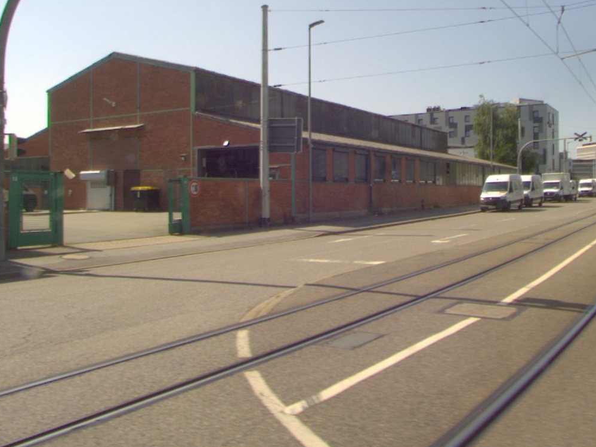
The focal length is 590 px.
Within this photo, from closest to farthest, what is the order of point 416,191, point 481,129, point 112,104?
point 112,104 → point 416,191 → point 481,129

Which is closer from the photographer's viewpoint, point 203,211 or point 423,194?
point 203,211

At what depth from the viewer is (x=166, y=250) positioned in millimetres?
17418

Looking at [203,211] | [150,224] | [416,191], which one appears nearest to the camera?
[203,211]

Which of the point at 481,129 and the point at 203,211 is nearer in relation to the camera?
the point at 203,211

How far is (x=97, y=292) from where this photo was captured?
10.0 m

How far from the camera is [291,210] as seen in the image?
2752 centimetres

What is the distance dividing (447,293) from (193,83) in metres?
24.8

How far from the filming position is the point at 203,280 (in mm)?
11079

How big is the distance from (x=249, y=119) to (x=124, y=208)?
871 centimetres

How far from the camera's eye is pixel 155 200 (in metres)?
31.9

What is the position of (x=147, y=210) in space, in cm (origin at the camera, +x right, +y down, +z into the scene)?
(-806, -71, 3200)

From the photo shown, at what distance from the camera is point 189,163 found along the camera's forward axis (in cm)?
3116

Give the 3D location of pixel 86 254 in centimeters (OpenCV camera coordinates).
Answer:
(-557, 77, 1588)

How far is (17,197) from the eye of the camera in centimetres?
1631

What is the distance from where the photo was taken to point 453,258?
12987 mm

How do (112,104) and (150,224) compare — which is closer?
(150,224)

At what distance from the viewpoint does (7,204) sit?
14.5 metres

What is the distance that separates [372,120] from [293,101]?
1181cm

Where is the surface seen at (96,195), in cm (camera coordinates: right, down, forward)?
(-1185, -162, 3507)

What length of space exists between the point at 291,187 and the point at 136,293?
1808 cm

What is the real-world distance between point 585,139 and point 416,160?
85.3 ft

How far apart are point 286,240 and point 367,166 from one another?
14159 millimetres
